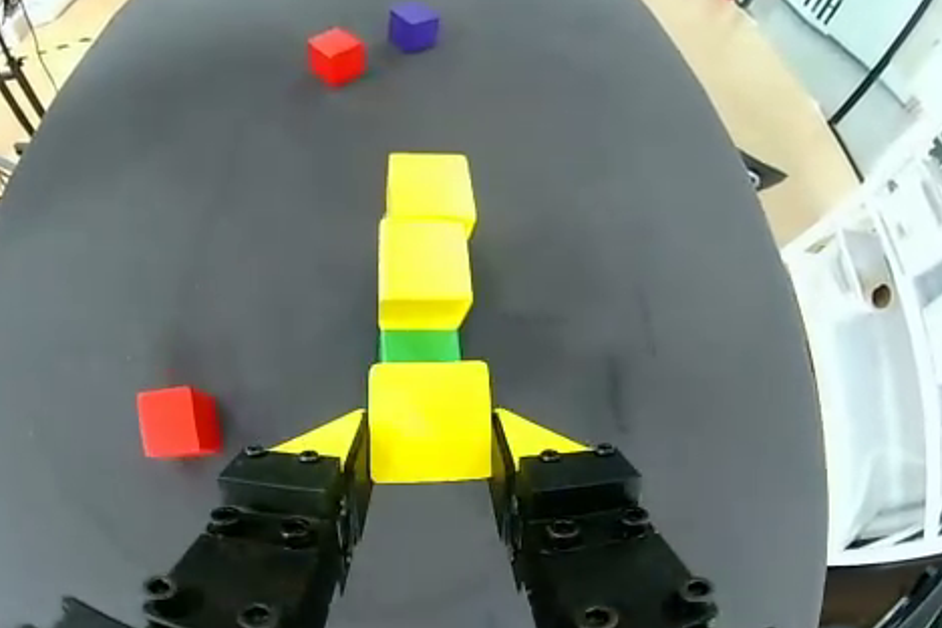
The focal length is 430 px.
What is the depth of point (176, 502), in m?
0.155
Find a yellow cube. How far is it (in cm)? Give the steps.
Pixel: (425, 407)
Endpoints: (369, 423), (490, 420)
Span in the image = √((490 - 369)² + (423 - 420)²) = 121 px
Physical span ≈ 3.2 cm
Depth = focal length × physical span / span in the image = 430 × 3.2 / 121 = 11.4 cm
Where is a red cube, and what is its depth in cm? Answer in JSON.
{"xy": [180, 415], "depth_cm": 15.1}
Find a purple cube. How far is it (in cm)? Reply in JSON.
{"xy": [413, 23], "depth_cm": 30.2}
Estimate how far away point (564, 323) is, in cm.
22.9
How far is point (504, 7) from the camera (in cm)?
38.0
